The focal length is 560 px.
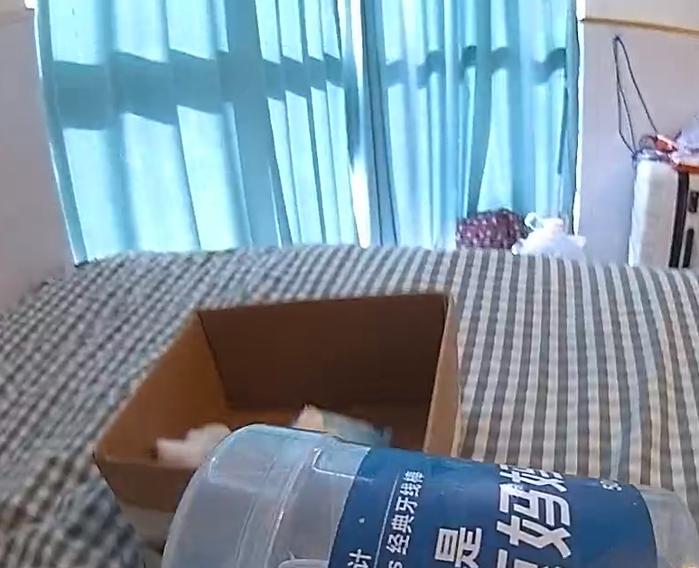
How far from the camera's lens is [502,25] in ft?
6.915

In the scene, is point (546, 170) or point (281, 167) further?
point (546, 170)

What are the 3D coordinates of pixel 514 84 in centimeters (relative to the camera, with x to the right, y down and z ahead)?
(65.4, -86.7, 218.2)

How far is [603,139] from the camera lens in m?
2.020

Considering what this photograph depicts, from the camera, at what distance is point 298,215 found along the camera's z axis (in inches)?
75.01

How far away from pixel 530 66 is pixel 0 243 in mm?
2028

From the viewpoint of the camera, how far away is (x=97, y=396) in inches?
21.09

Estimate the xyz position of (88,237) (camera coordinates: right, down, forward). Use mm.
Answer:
(-551, -121, 1091)

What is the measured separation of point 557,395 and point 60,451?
1.488 ft

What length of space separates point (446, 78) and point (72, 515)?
2.225 meters

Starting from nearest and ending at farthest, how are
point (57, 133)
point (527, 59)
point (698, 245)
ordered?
1. point (57, 133)
2. point (698, 245)
3. point (527, 59)

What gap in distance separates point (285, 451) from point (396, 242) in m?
2.469

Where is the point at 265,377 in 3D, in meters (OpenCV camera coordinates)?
(-0.075, 0.080, 0.483)

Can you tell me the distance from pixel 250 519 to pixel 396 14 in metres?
2.435

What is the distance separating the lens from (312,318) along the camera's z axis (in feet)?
1.487

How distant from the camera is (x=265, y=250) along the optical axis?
2.748 feet

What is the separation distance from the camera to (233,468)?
0.090 metres

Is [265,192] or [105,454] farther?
[265,192]

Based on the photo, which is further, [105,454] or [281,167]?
[281,167]

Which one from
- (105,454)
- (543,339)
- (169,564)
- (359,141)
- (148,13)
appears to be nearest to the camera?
(169,564)

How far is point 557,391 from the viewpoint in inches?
17.89

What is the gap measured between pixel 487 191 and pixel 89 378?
2.091 meters

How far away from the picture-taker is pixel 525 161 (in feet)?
7.519
